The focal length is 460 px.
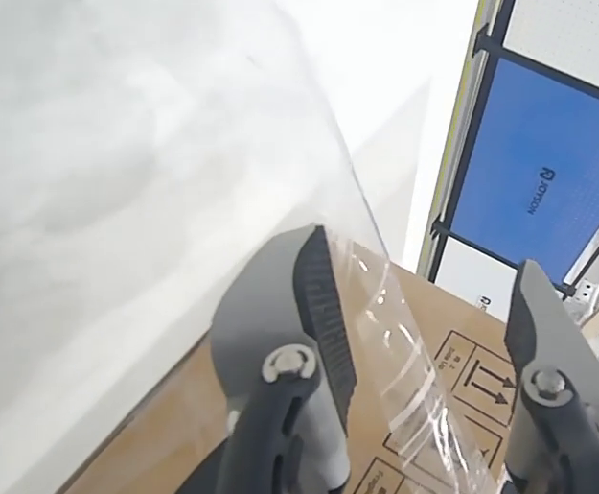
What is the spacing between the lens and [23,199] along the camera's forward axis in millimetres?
144

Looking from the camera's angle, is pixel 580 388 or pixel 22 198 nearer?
pixel 580 388

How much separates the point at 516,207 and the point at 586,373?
3027mm

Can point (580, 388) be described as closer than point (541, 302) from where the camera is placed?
Yes

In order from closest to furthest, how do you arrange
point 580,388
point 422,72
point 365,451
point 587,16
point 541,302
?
point 580,388, point 541,302, point 365,451, point 422,72, point 587,16

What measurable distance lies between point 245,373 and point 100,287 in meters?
0.10

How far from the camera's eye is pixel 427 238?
11.279ft

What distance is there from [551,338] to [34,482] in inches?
7.99

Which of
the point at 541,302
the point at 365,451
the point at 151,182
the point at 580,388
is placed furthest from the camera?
the point at 365,451

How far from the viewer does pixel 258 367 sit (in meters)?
0.10

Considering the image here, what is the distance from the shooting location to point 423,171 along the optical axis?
0.43 metres

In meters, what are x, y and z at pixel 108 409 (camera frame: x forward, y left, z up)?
(0.216, 0.081, -0.070)

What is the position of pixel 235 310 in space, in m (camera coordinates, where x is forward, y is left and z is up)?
(0.111, 0.014, -0.015)

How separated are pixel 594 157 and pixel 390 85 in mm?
2508

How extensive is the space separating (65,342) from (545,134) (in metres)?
2.68

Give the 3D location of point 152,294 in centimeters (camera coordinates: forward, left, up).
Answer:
(20.5, 5.9, -2.0)

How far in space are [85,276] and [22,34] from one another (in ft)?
0.25

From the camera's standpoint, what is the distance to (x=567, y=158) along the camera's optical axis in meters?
2.34

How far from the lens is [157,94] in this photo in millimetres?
161

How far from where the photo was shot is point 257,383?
9.6 cm

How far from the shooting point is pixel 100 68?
0.467 ft

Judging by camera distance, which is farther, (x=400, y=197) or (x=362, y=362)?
(x=400, y=197)

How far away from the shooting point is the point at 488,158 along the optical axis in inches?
106.07
